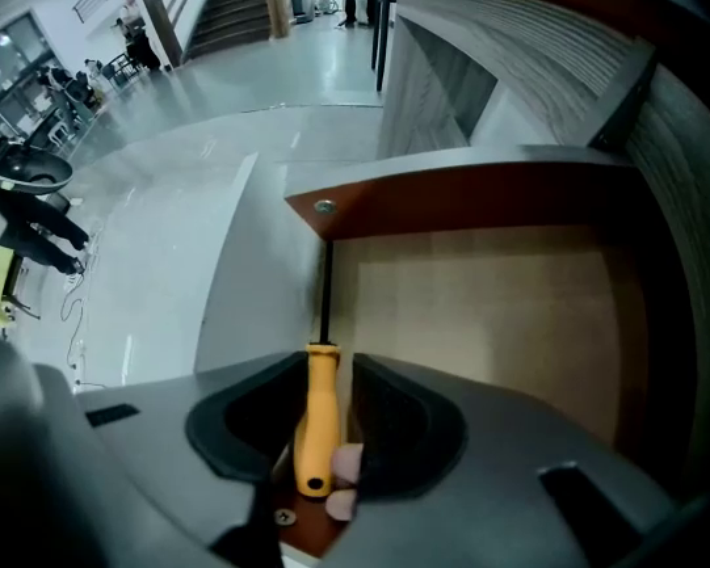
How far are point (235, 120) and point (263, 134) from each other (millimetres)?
134 mm
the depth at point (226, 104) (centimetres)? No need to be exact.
59 cm
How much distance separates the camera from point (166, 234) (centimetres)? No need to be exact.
66 cm
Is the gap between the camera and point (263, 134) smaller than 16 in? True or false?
false
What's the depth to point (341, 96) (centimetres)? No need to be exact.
59 cm
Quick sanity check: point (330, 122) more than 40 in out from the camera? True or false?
false
